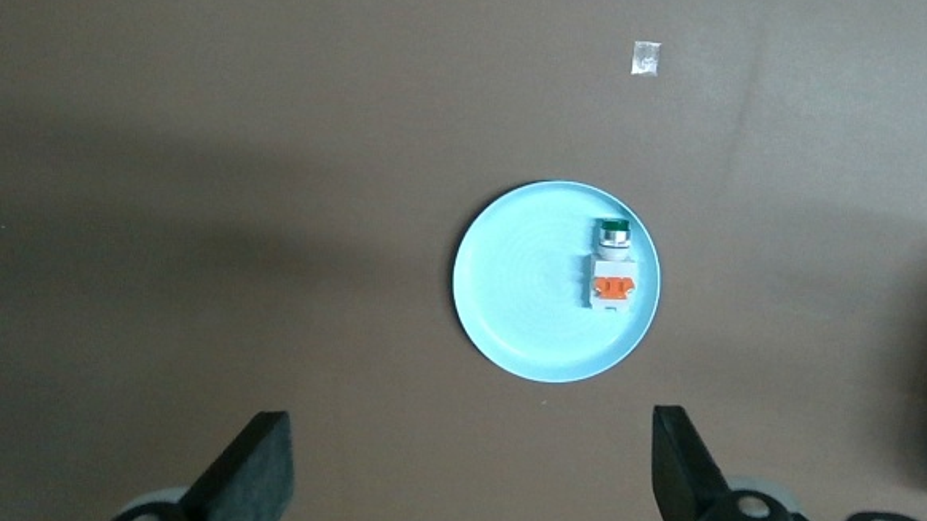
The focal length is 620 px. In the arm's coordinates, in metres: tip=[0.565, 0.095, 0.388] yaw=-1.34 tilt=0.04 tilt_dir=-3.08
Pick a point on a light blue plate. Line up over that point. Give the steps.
Light blue plate: pixel (521, 270)
Going straight down, the gripper lands at: (507, 200)
Offset right in the picture: about 0.013 m
Offset up in the picture: about -0.065 m
Picture right, in the arm's axes = (cos(yaw), sin(yaw)) = (cos(-1.34), sin(-1.34)) = (0.229, -0.973)
Picture up, in the arm's axes = (-sin(yaw), cos(yaw)) = (0.973, 0.229)
Move = offset right * picture right + offset up * picture up = 0.013 * (0.229, -0.973) + (-0.065) * (0.973, 0.229) = (-0.060, -0.028) m
Target = tip + move = (0.565, 0.095) + (-0.060, -0.028) = (0.505, 0.067) m
Distance to move = sqrt((-0.060)^2 + (-0.028)^2) = 0.066 m
Lined up to begin with (within 0.02 m)? 0.066 >= 0.02, so no
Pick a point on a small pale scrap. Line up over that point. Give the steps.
Small pale scrap: pixel (645, 50)
Going straight down, the gripper lands at: (507, 200)
Offset right in the picture: about 0.124 m
Offset up in the picture: about 0.130 m
Picture right, in the arm's axes = (cos(yaw), sin(yaw)) = (cos(-1.34), sin(-1.34)) = (0.229, -0.973)
Picture up, in the arm's axes = (-sin(yaw), cos(yaw)) = (0.973, 0.229)
Move = offset right * picture right + offset up * picture up = 0.124 * (0.229, -0.973) + 0.130 * (0.973, 0.229) = (0.155, -0.091) m
Target = tip + move = (0.565, 0.095) + (0.155, -0.091) = (0.720, 0.004) m
Distance to move = sqrt(0.155^2 + (-0.091)^2) = 0.180 m
Lined up to begin with (within 0.02 m)? 0.180 >= 0.02, so no
